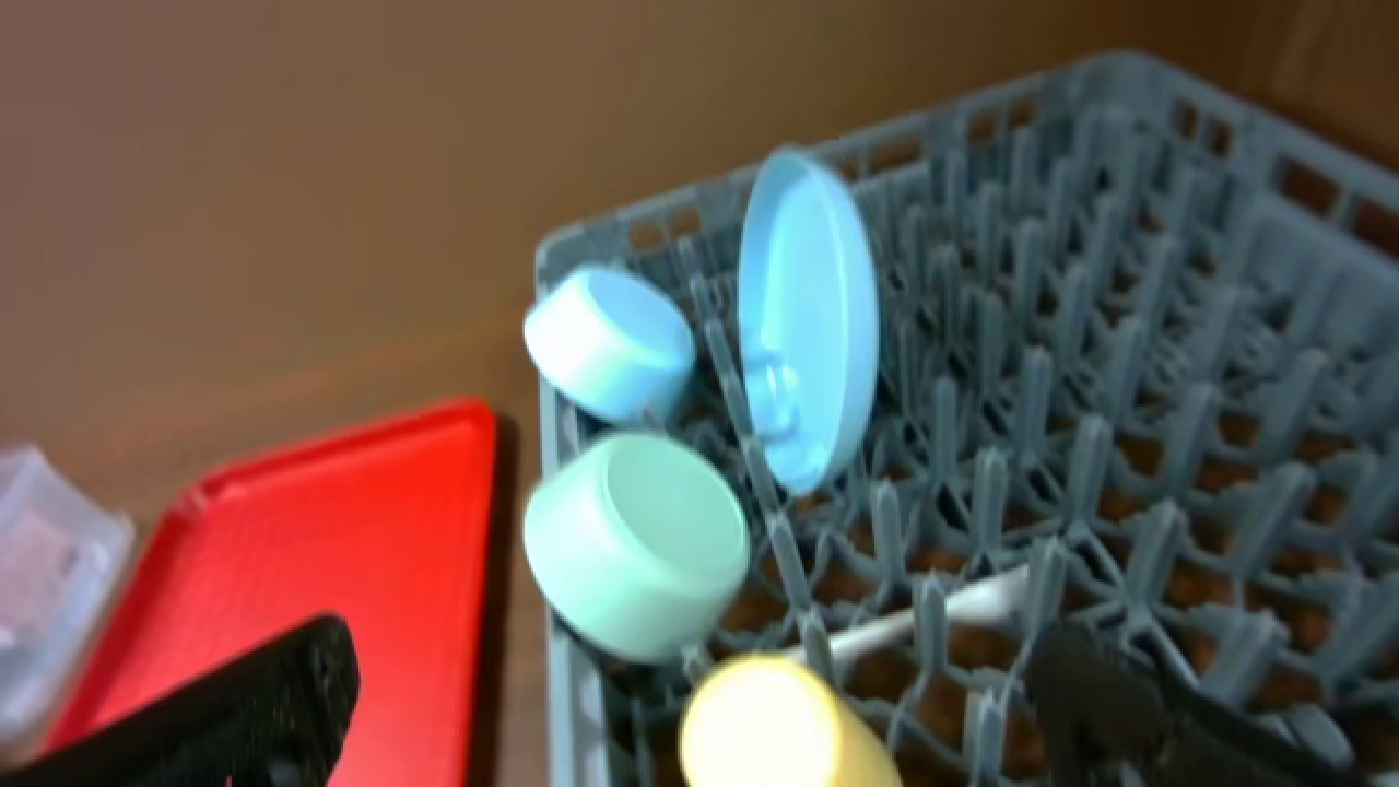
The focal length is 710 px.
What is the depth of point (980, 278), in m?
0.528
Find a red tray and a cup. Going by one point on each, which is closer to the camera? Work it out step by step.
Red tray: at (337, 525), depth ≈ 54.4 cm
Cup: at (635, 517), depth ≈ 33.0 cm
Comparison: 33.0 < 54.4
Closer to the camera: cup
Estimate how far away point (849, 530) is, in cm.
42.8
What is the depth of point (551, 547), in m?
0.329
